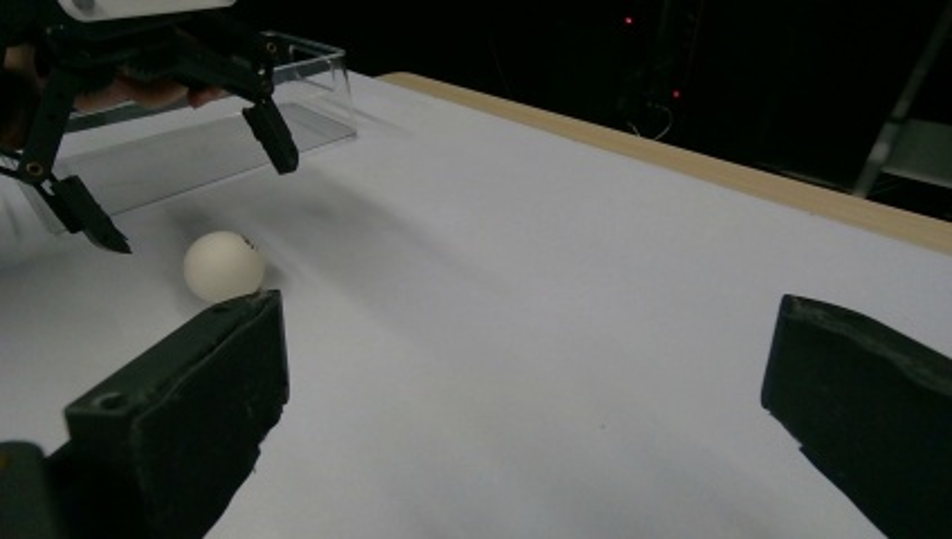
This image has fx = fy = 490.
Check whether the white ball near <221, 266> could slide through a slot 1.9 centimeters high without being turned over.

No

